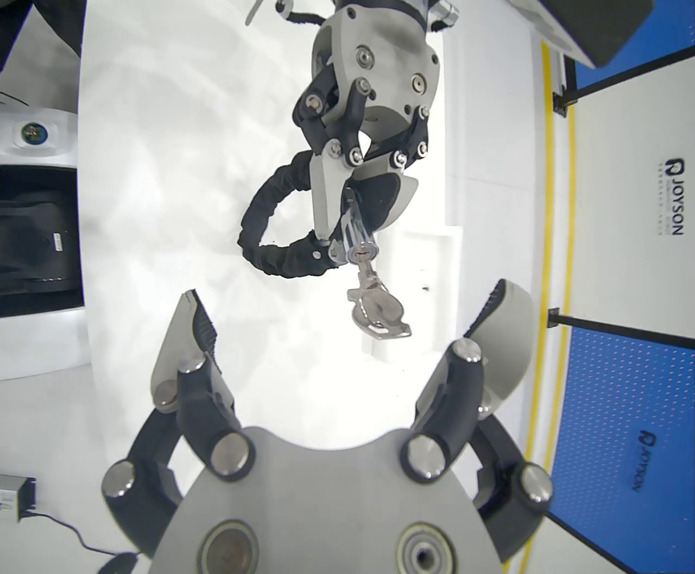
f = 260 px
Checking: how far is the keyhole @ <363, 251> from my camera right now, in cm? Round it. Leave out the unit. 15
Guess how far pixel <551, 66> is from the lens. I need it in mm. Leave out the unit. 1615
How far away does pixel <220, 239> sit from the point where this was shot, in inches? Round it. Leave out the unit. 15
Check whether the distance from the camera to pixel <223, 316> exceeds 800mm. nope
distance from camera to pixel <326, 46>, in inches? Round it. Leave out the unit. 5
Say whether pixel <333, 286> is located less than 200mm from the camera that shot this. nope
